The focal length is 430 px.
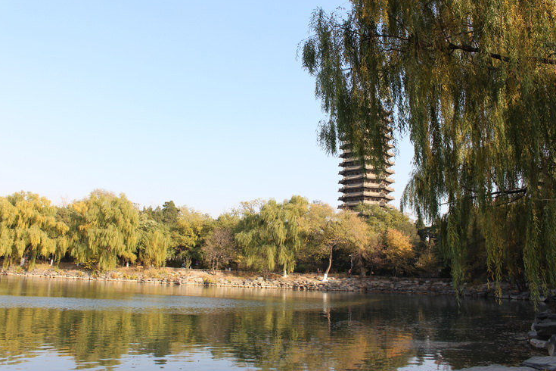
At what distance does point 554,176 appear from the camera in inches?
218

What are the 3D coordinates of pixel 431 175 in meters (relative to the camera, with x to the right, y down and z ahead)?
(2.07, -0.14, 5.86)

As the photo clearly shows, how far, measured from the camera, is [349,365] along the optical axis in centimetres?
830

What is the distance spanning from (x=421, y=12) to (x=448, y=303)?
23.7 metres

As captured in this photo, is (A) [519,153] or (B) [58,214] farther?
(B) [58,214]

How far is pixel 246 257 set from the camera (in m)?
39.6

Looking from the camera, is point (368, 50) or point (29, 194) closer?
point (368, 50)

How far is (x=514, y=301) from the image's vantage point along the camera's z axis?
1066 inches

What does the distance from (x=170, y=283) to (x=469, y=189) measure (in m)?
34.7

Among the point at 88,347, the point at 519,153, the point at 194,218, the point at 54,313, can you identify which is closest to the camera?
the point at 519,153

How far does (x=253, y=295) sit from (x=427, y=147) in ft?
78.8

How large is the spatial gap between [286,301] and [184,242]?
23.1 metres

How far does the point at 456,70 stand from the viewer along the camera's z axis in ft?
18.7

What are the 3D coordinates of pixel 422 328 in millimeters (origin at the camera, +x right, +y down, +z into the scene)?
(4706, 4645, 14123)

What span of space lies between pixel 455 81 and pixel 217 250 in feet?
123

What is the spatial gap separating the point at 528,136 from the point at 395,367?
5.05 metres

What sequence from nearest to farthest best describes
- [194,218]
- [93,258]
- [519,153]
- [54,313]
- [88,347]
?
[519,153]
[88,347]
[54,313]
[93,258]
[194,218]

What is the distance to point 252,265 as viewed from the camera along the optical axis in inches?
1586

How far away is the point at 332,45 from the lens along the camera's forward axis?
621 cm

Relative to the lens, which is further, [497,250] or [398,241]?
[398,241]

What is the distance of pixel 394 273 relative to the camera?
4221 centimetres

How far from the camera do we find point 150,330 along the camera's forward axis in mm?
11786

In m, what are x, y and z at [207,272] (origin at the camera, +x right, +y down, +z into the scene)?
(-6.74, 8.37, 41.63)
